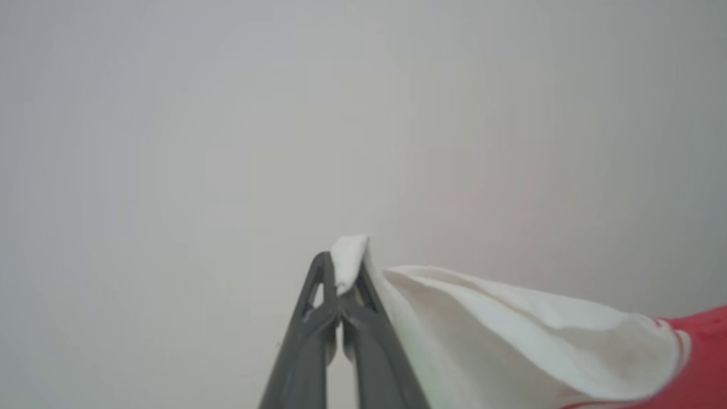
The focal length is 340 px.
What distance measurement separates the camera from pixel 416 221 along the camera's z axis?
42.1cm

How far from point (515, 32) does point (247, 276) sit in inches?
16.48

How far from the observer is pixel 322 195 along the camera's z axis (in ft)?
1.292

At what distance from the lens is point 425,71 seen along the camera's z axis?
0.392m

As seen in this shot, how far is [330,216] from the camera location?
39.5cm

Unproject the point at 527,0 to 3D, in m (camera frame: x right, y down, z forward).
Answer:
(0.184, -0.231, 0.392)

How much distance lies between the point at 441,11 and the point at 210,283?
0.409 meters

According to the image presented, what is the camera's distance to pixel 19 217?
335mm

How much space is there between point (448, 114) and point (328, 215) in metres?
0.182

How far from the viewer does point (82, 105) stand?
13.42 inches

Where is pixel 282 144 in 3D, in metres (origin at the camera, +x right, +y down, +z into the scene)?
(-0.091, -0.067, 0.376)

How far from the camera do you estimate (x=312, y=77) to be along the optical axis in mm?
375

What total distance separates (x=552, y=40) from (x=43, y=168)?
58.5 cm

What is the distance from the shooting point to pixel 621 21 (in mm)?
395

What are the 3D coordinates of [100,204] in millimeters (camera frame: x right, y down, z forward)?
(-294, 0, 353)

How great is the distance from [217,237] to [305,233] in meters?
0.101

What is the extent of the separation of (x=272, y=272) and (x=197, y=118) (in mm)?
195

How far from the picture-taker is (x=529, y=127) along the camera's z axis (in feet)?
1.357
